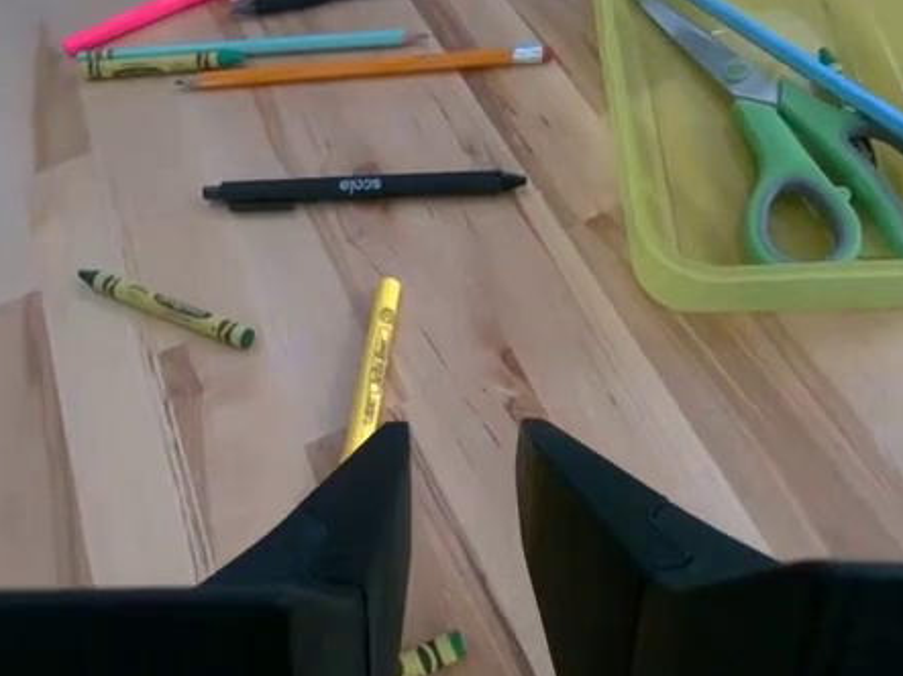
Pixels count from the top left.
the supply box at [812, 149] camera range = 26.8 cm.
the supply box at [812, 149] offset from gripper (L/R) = 15.9 cm right.
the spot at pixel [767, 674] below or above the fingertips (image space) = Below.
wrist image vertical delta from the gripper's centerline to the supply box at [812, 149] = 3.3 cm up.
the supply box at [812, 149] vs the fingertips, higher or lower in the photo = Higher.
